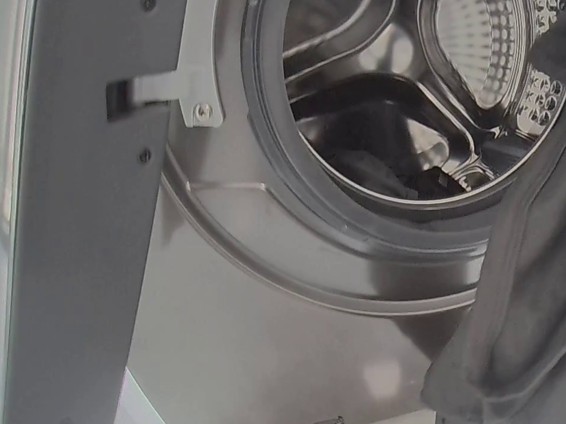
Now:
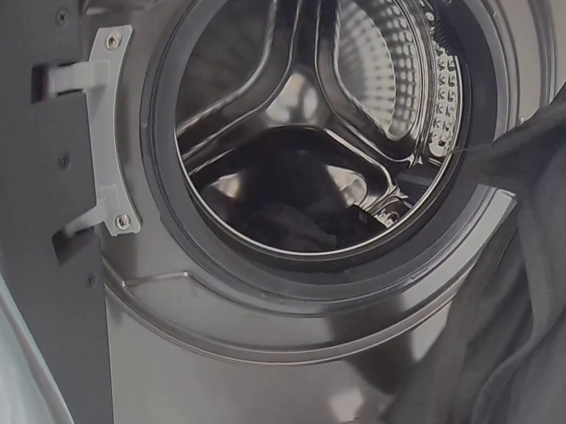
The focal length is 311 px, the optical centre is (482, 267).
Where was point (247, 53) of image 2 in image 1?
[343, 1]
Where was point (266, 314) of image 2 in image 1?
[341, 250]
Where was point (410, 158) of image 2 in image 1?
[496, 130]
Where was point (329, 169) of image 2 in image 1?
[413, 129]
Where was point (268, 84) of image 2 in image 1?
[365, 29]
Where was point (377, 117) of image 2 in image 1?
[469, 82]
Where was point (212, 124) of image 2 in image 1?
[300, 62]
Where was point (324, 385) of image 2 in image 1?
[378, 346]
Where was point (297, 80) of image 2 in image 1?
[393, 31]
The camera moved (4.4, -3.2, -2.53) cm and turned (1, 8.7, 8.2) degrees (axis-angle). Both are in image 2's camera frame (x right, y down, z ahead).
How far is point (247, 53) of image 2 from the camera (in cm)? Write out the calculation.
In image 1: (343, 1)
Lens distortion: too large to triangulate
Estimated depth: about 30.3 cm
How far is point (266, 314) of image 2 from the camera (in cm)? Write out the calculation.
In image 1: (341, 250)
Lens distortion: too large to triangulate
Estimated depth: about 23.6 cm
